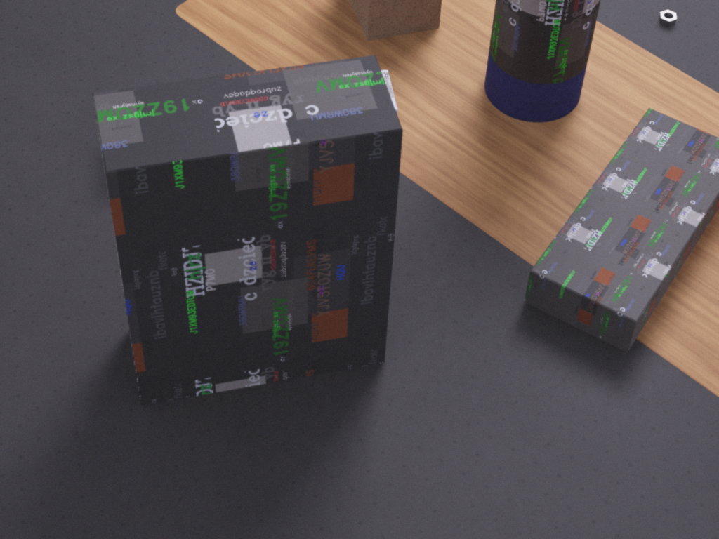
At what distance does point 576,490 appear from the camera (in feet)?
2.825

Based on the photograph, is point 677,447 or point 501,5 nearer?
point 677,447

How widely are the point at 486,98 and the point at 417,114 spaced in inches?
2.29

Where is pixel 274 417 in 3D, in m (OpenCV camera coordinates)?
(-0.054, 0.095, 0.888)

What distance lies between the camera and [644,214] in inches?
38.01

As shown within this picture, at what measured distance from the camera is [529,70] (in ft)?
3.385

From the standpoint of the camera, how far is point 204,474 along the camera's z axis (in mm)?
860

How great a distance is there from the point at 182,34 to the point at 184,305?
1.209 feet

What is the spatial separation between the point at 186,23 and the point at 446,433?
17.29 inches

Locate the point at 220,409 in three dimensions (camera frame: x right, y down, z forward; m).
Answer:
(-0.089, 0.090, 0.891)

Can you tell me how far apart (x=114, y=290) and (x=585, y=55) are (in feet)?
1.276

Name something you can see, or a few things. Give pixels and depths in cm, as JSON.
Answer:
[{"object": "nut", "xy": [668, 18], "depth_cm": 115.5}]

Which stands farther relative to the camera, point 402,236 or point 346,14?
point 346,14

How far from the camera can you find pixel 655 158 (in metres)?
1.001

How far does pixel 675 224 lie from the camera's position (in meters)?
0.960

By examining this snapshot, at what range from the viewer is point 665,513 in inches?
33.57

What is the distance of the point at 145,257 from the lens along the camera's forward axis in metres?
0.783

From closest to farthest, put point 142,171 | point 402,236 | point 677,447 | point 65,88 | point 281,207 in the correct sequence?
1. point 142,171
2. point 281,207
3. point 677,447
4. point 402,236
5. point 65,88
